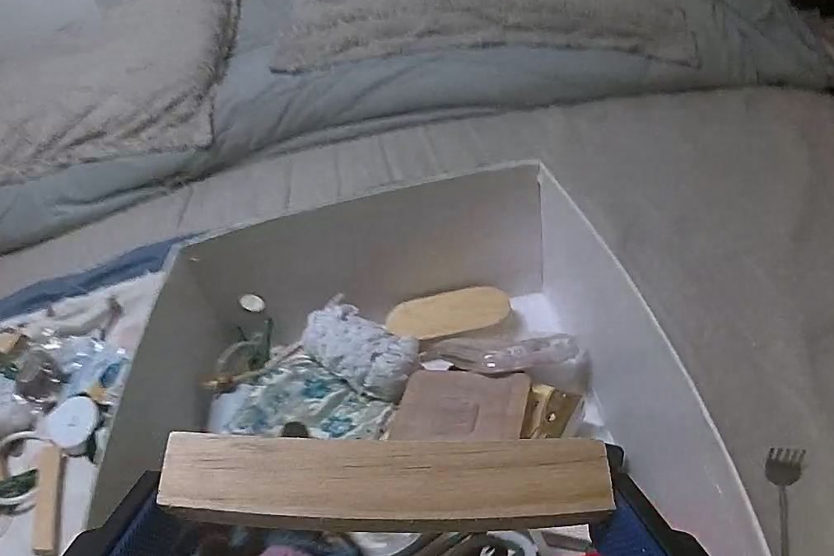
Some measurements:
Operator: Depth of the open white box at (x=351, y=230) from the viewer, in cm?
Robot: 34.5 centimeters.
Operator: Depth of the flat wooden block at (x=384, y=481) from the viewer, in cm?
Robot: 10.1 centimeters.
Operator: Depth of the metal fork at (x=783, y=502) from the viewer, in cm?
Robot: 23.9 centimeters.
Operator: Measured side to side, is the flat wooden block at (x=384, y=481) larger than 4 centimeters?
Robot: No.
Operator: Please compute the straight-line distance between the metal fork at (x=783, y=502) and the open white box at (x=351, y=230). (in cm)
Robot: 34.8 centimeters.
